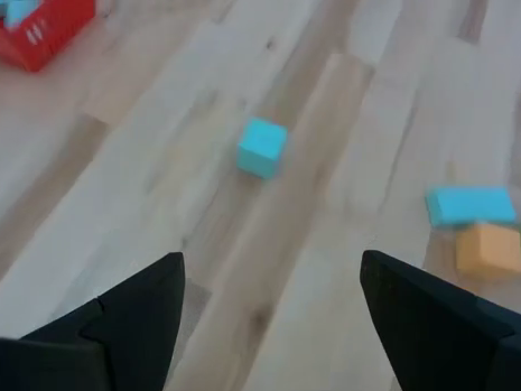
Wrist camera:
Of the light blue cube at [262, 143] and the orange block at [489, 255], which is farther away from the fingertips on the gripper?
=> The orange block
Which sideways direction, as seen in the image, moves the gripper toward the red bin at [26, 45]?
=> Left
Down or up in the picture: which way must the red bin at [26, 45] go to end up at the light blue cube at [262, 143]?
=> Down
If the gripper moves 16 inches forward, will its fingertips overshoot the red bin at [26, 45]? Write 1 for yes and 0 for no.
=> 1
